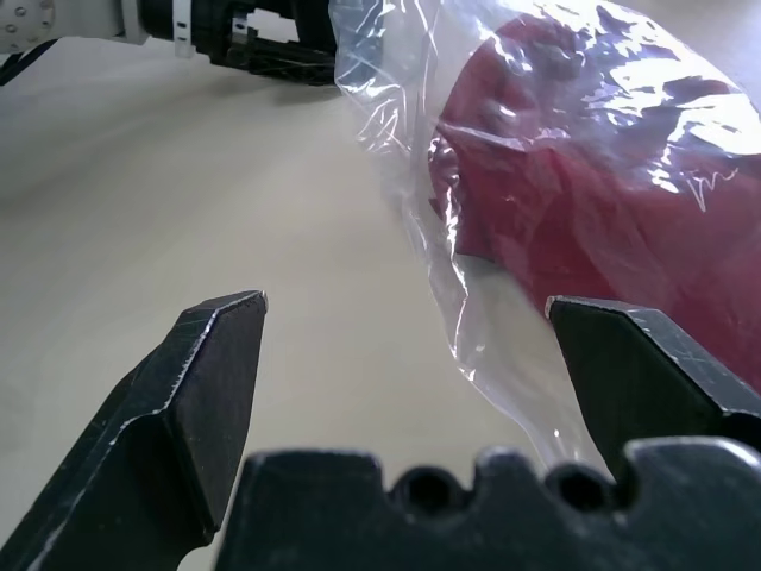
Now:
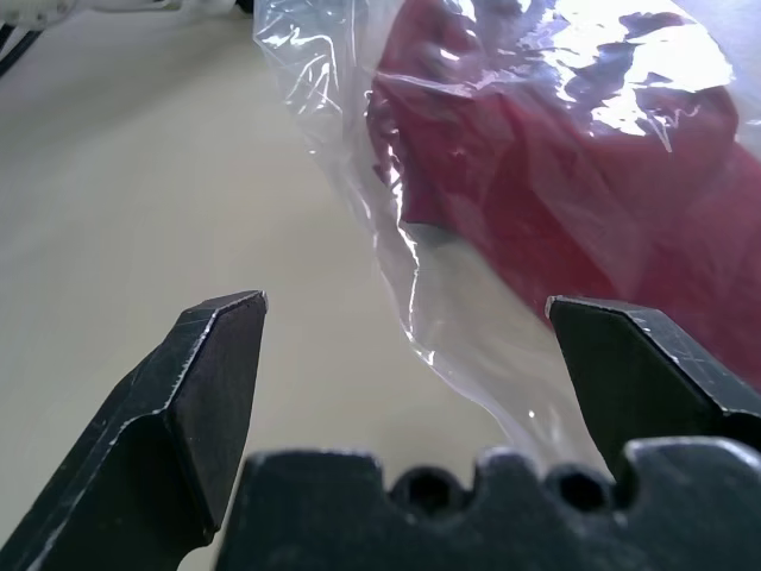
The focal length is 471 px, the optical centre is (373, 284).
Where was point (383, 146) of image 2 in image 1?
[443, 188]
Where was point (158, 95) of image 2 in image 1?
[245, 124]
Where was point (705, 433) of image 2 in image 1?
on the gripper
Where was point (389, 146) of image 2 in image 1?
[449, 188]
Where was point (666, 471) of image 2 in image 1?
on the gripper
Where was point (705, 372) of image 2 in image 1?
on the gripper
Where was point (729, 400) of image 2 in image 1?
on the gripper
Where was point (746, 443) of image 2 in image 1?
on the gripper
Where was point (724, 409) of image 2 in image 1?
on the gripper
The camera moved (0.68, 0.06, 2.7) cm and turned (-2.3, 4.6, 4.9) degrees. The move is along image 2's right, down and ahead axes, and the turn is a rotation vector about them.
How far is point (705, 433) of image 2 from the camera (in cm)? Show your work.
Same point in image 1: it moves with the camera, so can't triangulate
Depth ≈ 6.0 cm
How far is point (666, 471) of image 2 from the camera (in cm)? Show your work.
Same point in image 1: it moves with the camera, so can't triangulate
Depth ≈ 5.1 cm
